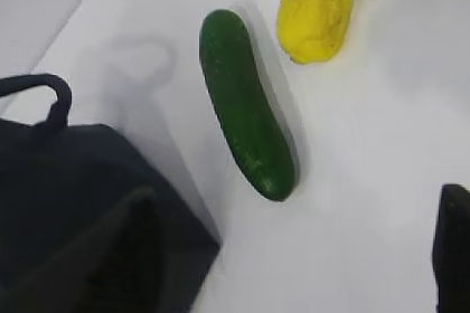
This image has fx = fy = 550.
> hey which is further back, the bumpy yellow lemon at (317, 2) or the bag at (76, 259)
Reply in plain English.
Between the bumpy yellow lemon at (317, 2) and the bag at (76, 259), the greater distance from the camera belongs to the bumpy yellow lemon.
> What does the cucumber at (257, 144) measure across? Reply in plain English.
The estimated width of the cucumber at (257, 144) is 3.8 cm.
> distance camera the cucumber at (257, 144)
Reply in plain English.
The estimated depth of the cucumber at (257, 144) from the camera is 37.2 cm.
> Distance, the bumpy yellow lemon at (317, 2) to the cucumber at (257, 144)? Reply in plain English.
The cucumber at (257, 144) lies at a distance from the bumpy yellow lemon at (317, 2) of about 10.3 cm.
